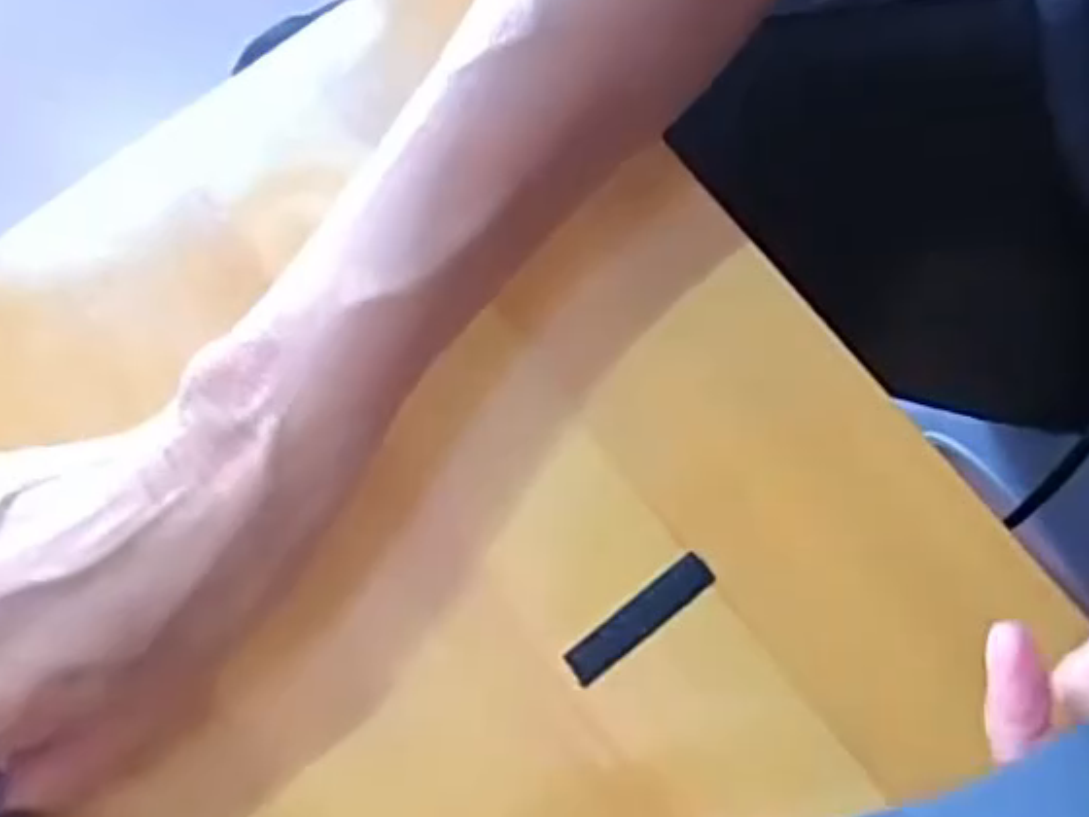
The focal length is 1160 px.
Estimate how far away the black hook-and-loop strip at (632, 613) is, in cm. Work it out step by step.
Opposite edges: (572, 676), (707, 564)
Actual size ≈ 4.9 cm
Apparent size = sqrt((707 - 572)^2 + (676 - 564)^2) = 175 px
Depth = focal length * actual size / apparent size = 1160 * 4.9 / 175 = 32.5 cm
